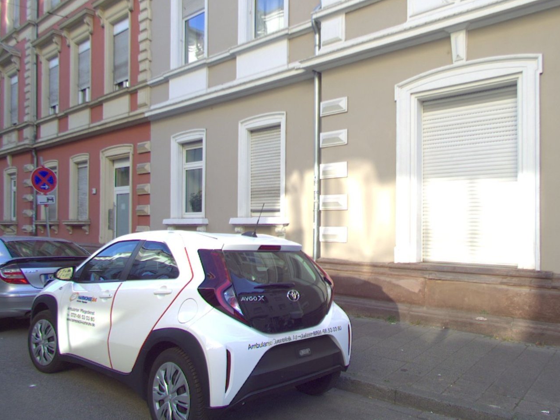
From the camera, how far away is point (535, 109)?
538 cm

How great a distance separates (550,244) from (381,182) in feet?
8.21

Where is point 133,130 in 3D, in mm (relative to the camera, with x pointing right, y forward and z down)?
(-3942, 12097, -2086)

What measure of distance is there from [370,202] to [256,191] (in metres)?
2.95

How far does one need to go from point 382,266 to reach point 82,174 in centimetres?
1121

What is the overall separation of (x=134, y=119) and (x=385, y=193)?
24.8 feet

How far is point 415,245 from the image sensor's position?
646 cm

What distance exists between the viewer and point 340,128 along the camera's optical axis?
7.35 metres

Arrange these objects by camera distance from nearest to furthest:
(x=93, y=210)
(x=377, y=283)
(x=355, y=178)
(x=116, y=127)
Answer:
(x=377, y=283), (x=355, y=178), (x=116, y=127), (x=93, y=210)

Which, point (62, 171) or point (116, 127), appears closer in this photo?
point (116, 127)

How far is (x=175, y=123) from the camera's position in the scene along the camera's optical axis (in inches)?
425

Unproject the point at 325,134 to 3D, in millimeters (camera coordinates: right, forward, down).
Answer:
(778, 7495, -1247)

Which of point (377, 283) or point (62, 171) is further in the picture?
point (62, 171)

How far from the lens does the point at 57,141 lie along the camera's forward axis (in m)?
14.8

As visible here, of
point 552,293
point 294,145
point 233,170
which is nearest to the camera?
point 552,293

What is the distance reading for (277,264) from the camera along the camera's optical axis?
3.83 meters

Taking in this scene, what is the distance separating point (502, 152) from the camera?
588 centimetres

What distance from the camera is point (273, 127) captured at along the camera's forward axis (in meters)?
8.88

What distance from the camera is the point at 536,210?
5359 mm

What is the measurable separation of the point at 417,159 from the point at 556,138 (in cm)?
184

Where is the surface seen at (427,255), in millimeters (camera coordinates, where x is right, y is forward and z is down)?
(2245, 6543, 666)

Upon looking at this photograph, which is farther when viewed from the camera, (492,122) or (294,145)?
(294,145)

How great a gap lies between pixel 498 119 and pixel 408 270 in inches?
94.9
